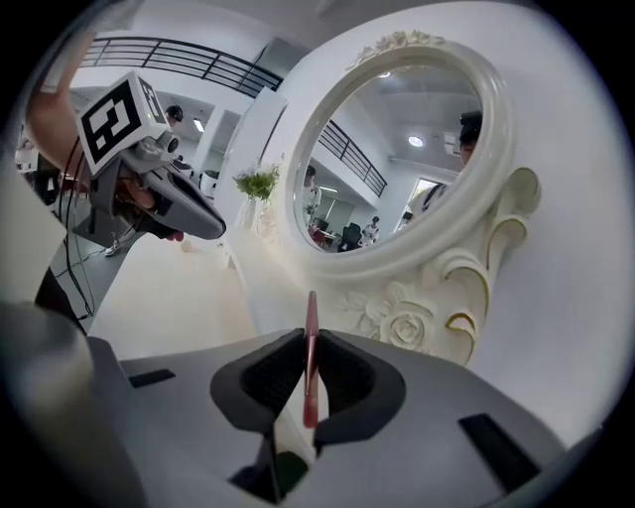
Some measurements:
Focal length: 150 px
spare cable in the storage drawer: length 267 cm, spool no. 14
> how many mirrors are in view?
There is one mirror.
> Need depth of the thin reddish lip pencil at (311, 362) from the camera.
~97 mm
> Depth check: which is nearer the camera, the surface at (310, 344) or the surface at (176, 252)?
The surface at (310, 344)
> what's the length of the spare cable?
267 cm
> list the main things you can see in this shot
A white ornate framed mirror, a thin reddish stick held in dark gripper jaws, a second handheld gripper with a marker cube, a green plant, a white tabletop and a black railing.
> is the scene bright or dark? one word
Bright
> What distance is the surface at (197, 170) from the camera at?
~2103 mm
